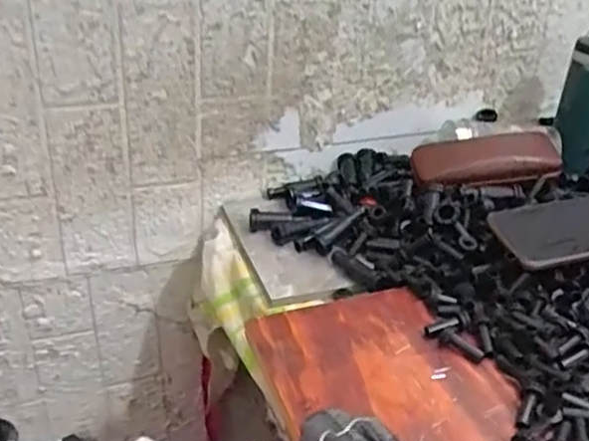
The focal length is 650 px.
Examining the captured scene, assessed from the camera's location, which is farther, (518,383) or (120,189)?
(120,189)

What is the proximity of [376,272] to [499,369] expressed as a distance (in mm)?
153

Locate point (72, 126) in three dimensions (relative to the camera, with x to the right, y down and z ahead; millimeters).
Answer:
(-226, -95, 661)

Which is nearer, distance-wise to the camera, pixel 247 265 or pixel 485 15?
pixel 247 265

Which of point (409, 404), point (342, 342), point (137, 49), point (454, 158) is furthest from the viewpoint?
point (454, 158)

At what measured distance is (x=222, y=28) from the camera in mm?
676

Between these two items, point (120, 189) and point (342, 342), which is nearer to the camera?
point (342, 342)

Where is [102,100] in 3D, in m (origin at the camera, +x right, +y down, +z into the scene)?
(-0.195, -0.122, 0.663)

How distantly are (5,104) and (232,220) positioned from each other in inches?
10.13

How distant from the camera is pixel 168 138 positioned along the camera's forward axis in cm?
71.5

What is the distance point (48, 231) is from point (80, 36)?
0.723 ft

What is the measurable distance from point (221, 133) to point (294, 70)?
108 millimetres

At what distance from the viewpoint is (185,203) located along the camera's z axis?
30.11 inches

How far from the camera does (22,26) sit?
23.60 inches

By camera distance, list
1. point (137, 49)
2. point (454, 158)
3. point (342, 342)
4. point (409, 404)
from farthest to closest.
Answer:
point (454, 158), point (137, 49), point (342, 342), point (409, 404)

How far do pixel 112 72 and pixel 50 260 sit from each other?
0.227 meters

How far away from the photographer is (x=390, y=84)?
0.776 metres

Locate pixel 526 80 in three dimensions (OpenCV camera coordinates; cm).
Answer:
(30.2, -18.2, 84.3)

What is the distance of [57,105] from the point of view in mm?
644

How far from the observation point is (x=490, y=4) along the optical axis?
2.478 feet

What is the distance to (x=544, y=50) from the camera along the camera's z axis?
0.824 metres

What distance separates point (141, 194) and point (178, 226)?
0.200 ft

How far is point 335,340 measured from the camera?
21.65 inches
